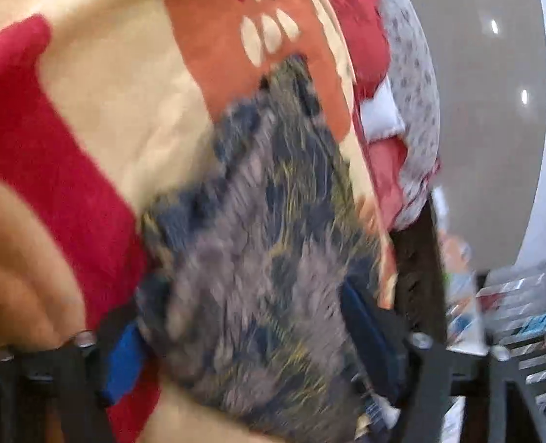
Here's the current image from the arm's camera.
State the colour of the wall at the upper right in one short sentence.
The wall is grey.
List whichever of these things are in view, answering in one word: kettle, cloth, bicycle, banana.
Cloth
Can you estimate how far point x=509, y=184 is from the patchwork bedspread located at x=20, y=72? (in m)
About 1.963 m, straight-line.
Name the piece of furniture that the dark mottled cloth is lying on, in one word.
Bed
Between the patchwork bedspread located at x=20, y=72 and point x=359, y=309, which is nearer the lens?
Looks like the patchwork bedspread located at x=20, y=72.
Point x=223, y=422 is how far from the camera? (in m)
The depth is 0.135 m.
